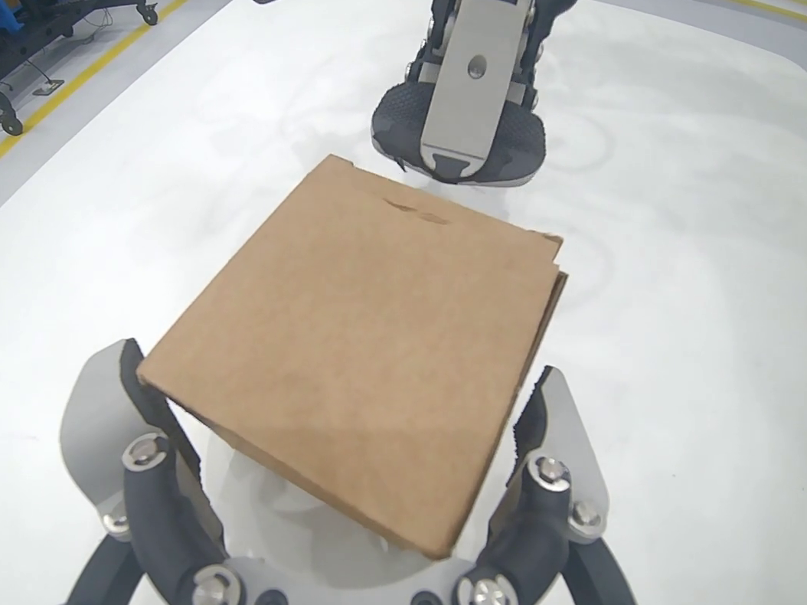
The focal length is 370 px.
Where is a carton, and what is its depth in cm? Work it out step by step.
Location: (359, 354)
Opposite edges: (219, 272), (512, 406)
Apparent size = √((512 - 219)² + (406 - 272)²) = 322 px
True size ≈ 8.5 cm
Distance = focal length · true size / apparent size = 370 · 8.5 / 322 = 9.8 cm
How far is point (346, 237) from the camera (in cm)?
10.8
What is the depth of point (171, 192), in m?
0.232
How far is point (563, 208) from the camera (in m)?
0.217
